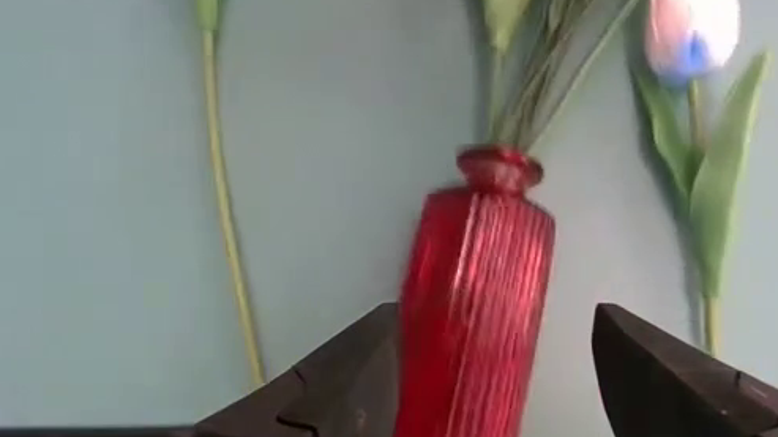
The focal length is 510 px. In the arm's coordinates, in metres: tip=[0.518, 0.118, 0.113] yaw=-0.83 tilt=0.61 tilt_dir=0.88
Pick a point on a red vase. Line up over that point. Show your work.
Red vase: at (475, 283)
Spot straight below the gripper: (503, 339)
Offset right in the picture ≈ -0.009 m
Offset up in the picture ≈ 0.017 m
Picture right, in the arm's axes = (cos(yaw), sin(yaw)) = (cos(-0.83), sin(-0.83)) = (0.675, -0.738)
Picture up, in the arm's axes = (-sin(yaw), cos(yaw)) = (0.738, 0.675)
Move = offset right × picture right + offset up × picture up = -0.009 × (0.675, -0.738) + 0.017 × (0.738, 0.675) = (0.006, 0.018) m
Target = tip + move = (0.518, 0.118) + (0.006, 0.018) = (0.524, 0.136) m
Distance to move = √(0.006² + 0.018²) = 0.019 m
Lined up already (within 0.02 m)? 0.019 < 0.02, so yes
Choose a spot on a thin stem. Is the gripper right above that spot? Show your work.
Thin stem: at (251, 346)
Spot straight below the gripper: (503, 339)
Offset right in the picture ≈ -0.108 m
Offset up in the picture ≈ -0.001 m
Picture right, in the arm's axes = (cos(yaw), sin(yaw)) = (cos(-0.83), sin(-0.83)) = (0.675, -0.738)
Picture up, in the arm's axes = (-sin(yaw), cos(yaw)) = (0.738, 0.675)
Move = offset right × picture right + offset up × picture up = -0.108 × (0.675, -0.738) + (-0.001) × (0.738, 0.675) = (-0.074, 0.079) m
Target = tip + move = (0.518, 0.118) + (-0.074, 0.079) = (0.444, 0.197) m
Distance to move = √((-0.074)² + 0.079²) = 0.108 m
Lined up (within 0.02 m)? 0.108 ≥ 0.02, so no
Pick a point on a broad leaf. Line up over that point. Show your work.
Broad leaf: at (710, 209)
Spot straight below the gripper: (503, 339)
Offset right in the picture ≈ 0.087 m
Offset up in the picture ≈ 0.056 m
Picture right, in the arm's axes = (cos(yaw), sin(yaw)) = (cos(-0.83), sin(-0.83)) = (0.675, -0.738)
Picture up, in the arm's axes = (-sin(yaw), cos(yaw)) = (0.738, 0.675)
Move = offset right × picture right + offset up × picture up = 0.087 × (0.675, -0.738) + 0.056 × (0.738, 0.675) = (0.100, -0.026) m
Target = tip + move = (0.518, 0.118) + (0.100, -0.026) = (0.618, 0.092) m
Distance to move = √(0.100² + (-0.026)²) = 0.103 m
Lined up already (within 0.02 m)? 0.103 ≥ 0.02, so no
